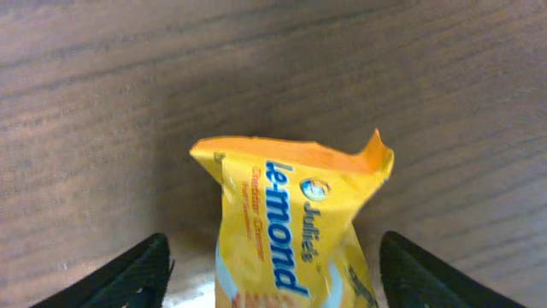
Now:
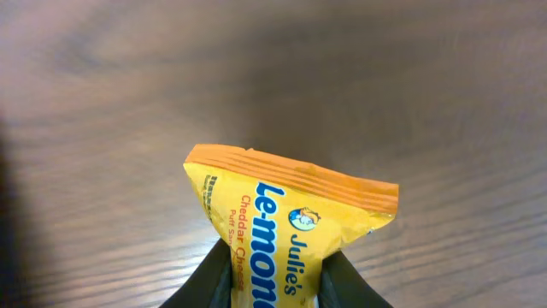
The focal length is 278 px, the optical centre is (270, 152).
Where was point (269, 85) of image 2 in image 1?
[210, 30]
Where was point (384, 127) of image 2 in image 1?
[382, 88]
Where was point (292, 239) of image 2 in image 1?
moved
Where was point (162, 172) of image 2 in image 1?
[47, 167]
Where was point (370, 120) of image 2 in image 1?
[362, 77]
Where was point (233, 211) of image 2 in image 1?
moved
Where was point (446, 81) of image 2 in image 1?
[469, 19]
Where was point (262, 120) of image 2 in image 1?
[200, 82]
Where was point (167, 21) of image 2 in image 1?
out of view
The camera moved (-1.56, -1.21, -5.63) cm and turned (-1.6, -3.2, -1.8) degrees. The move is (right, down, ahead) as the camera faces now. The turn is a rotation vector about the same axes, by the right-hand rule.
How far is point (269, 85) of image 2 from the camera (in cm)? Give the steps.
Same point in image 1: (210, 30)
Lens distortion: small
Without the rotation = (210, 30) rotated by (1.6, 3.2, 1.8) degrees = (229, 20)
Disparity in y = 20 − 85 = -65 px
Pixels from centre = 20 − 152 = -132 px
Depth = (focal length × move down − pixels from centre × move ahead) ÷ disparity = (278 × (-1.21) − (-132) × (-5.63)) ÷ (-65) = (-336.38 − 743.16) ÷ (-65) = -1079.54 ÷ (-65) = 16.6 cm
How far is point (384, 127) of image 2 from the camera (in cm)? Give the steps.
Same point in image 1: (382, 88)
Lens distortion: small
Without the rotation = (382, 88) rotated by (1.6, 3.2, 1.8) degrees = (403, 82)
Disparity in y = 82 − 127 = -45 px
Pixels from centre = 82 − 152 = -70 px
Depth = (focal length × move down − pixels from centre × move ahead) ÷ disparity = (278 × (-1.21) − (-70) × (-5.63)) ÷ (-45) = (-336.38 − 394.1) ÷ (-45) = -730.48 ÷ (-45) = 16.2 cm
